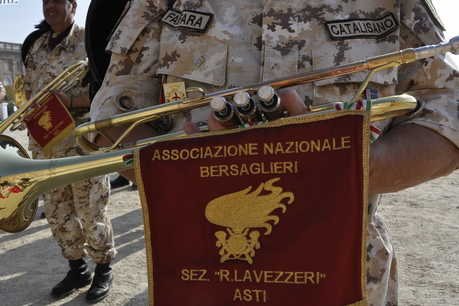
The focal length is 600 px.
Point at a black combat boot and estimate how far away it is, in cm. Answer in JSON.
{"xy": [73, 278], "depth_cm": 341.7}
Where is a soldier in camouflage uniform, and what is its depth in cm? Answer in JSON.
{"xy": [84, 196], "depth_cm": 329.9}
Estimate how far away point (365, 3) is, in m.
1.58
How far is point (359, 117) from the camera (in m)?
1.41
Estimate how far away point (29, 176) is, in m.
1.68
